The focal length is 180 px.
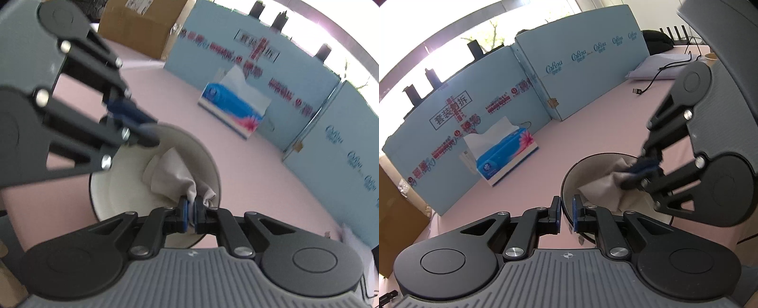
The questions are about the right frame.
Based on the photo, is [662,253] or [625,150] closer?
[662,253]

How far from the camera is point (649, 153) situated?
15.4 cm

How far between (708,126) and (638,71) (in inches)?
19.68

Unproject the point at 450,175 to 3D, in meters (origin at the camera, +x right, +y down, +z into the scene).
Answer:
(-0.327, 0.045, 0.411)

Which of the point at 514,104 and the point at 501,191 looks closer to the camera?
the point at 501,191

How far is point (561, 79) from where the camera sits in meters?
0.454

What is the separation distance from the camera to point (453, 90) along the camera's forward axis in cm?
36.8

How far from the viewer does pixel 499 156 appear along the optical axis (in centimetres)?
38.4

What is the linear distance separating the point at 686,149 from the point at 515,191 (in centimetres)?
31.8

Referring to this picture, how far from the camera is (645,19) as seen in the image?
1.379m

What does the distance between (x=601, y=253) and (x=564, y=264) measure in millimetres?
15

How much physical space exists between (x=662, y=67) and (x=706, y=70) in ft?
1.459

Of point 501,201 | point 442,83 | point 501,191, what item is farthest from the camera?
point 442,83

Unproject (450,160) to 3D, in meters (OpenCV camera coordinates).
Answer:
(-0.320, 0.005, 0.405)

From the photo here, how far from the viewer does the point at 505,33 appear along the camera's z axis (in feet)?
9.092

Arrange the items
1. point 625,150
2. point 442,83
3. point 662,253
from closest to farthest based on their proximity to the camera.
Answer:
point 662,253, point 625,150, point 442,83

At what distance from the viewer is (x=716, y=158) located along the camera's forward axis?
0.081 metres

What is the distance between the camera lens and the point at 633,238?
7.8 centimetres

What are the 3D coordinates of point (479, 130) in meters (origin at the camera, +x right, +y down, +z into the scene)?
(-0.241, -0.076, 0.436)

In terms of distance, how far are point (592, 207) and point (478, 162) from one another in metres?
0.348

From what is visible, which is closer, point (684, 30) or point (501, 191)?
point (501, 191)

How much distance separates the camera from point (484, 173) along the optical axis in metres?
0.370

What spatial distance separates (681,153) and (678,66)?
13.42 inches
